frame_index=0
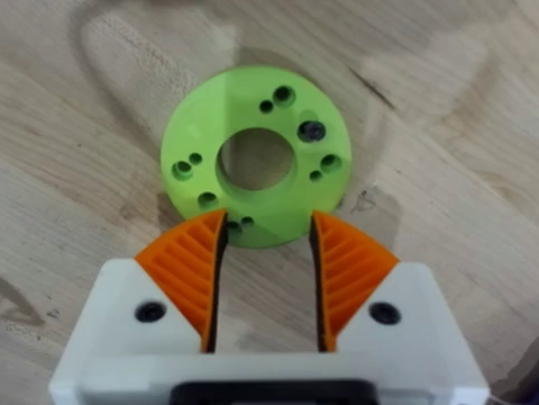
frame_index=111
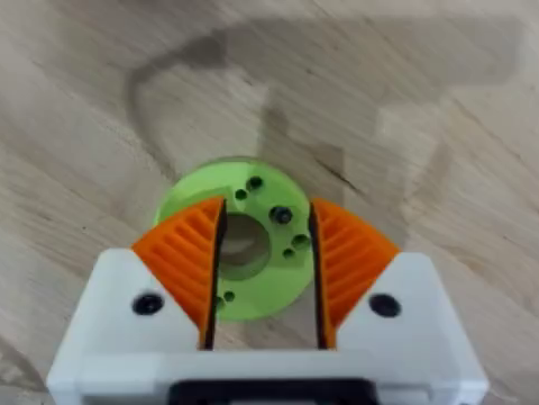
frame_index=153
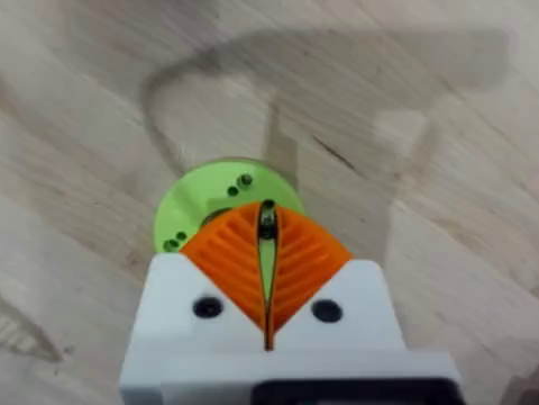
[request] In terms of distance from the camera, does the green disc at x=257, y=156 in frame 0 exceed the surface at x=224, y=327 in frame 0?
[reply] No.
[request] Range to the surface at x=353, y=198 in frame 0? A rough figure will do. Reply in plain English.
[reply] Seen from the camera, the surface at x=353, y=198 in frame 0 lies at a depth of 223 mm.
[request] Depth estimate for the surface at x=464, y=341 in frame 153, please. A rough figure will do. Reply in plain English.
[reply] The surface at x=464, y=341 in frame 153 has a depth from the camera of 280 mm.
